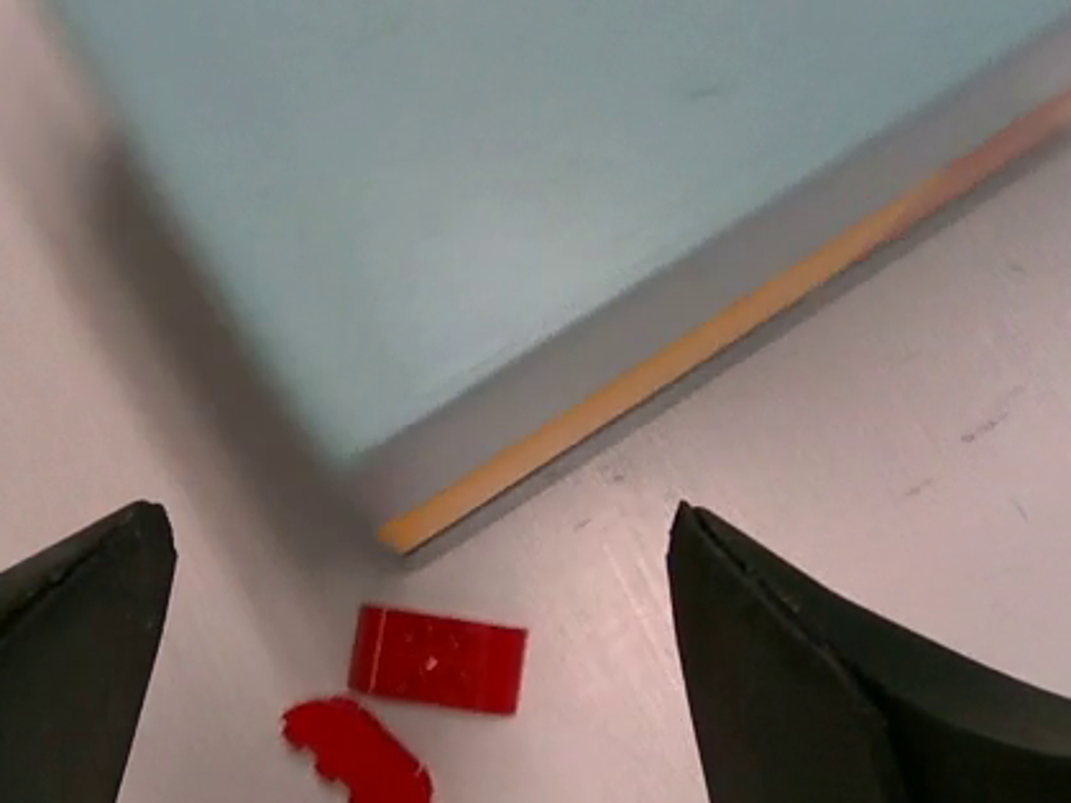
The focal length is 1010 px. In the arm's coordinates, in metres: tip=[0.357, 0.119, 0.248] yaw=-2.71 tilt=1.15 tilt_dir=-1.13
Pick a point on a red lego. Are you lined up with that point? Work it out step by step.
Red lego: at (446, 661)
Spot straight below the gripper: (455, 621)
Offset right in the picture ≈ -0.004 m
Offset up in the picture ≈ -0.014 m
Picture right, in the arm's axes = (cos(yaw), sin(yaw)) = (cos(-2.71), sin(-2.71)) = (-0.908, -0.418)
Picture up, in the arm's axes = (-sin(yaw), cos(yaw)) = (0.418, -0.908)
Move = offset right · picture right + offset up · picture up = -0.004 · (-0.908, -0.418) + (-0.014) · (0.418, -0.908) = (-0.002, 0.014) m
Target = tip + move = (0.357, 0.119) + (-0.002, 0.014) = (0.355, 0.133) m
Length of the move = √((-0.002)² + 0.014²) = 0.014 m
Lined up (within 0.02 m)? 0.014 < 0.02, so yes
